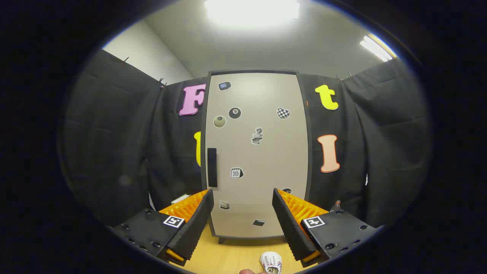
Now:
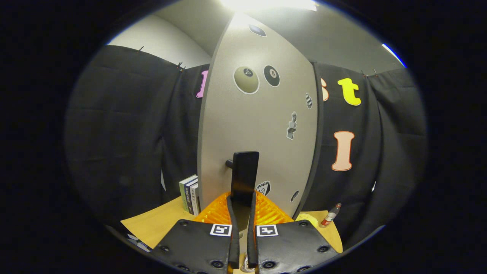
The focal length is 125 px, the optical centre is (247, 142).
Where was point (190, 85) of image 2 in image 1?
[171, 102]
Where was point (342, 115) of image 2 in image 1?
[323, 120]
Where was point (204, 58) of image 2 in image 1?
[185, 76]
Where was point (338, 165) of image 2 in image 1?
[326, 167]
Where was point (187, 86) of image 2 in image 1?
[169, 104]
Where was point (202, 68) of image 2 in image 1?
[184, 84]
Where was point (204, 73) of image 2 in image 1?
[186, 89]
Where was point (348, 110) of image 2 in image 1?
[327, 115]
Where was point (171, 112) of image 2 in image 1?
[154, 131]
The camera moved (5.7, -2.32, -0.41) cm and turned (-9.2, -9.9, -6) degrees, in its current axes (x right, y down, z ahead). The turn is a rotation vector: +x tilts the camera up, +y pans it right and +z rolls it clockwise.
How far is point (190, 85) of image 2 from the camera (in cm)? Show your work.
In image 1: (171, 102)
Lens distortion: too large to triangulate
Estimated depth ~ 96.8 cm
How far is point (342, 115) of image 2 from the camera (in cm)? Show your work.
In image 1: (323, 120)
Lens distortion: too large to triangulate
Estimated depth ~ 67.4 cm
